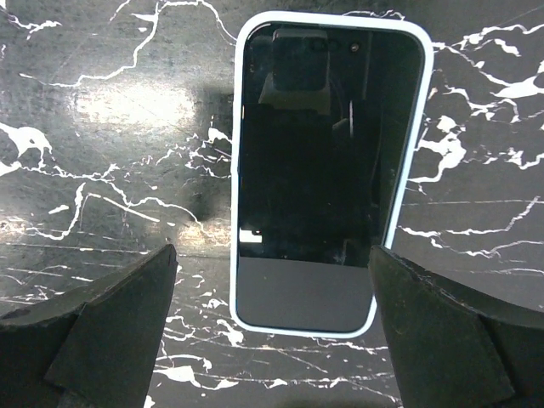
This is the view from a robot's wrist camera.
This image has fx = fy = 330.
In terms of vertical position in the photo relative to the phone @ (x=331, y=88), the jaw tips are further down.
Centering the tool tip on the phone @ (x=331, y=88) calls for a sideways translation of 2.4cm to the right.
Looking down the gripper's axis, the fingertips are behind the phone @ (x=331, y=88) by 4.0cm.
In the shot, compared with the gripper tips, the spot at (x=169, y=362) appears lower.
